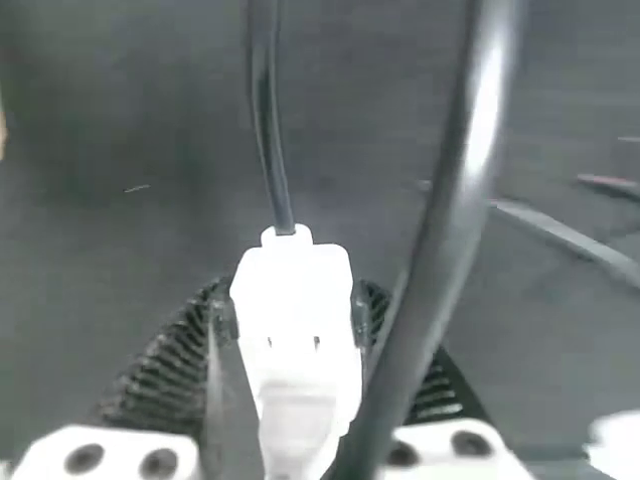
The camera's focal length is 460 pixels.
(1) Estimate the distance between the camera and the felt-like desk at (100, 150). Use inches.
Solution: 6.5 inches
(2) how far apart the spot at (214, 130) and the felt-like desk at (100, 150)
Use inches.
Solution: 1.7 inches
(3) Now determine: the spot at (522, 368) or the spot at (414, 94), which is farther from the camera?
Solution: The spot at (522, 368)
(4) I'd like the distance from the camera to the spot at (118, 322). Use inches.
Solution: 7.6 inches
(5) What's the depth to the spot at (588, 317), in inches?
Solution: 8.8 inches
